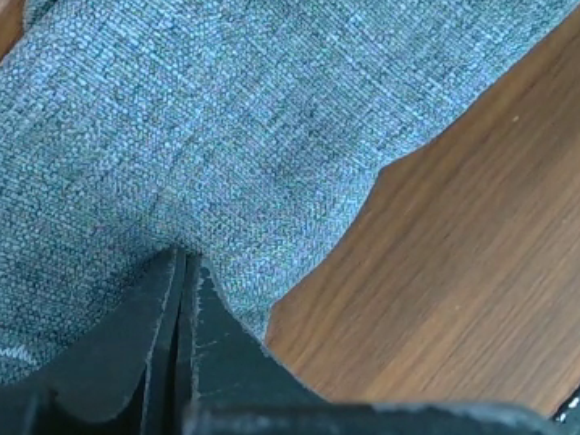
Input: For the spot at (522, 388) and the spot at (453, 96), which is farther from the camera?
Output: the spot at (522, 388)
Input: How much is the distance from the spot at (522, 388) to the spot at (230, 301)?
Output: about 6.2 in
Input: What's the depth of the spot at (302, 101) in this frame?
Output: about 5.4 in
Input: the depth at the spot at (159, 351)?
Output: about 3.5 in
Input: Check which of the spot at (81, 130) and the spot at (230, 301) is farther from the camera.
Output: the spot at (230, 301)
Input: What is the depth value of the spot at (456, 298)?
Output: about 8.5 in
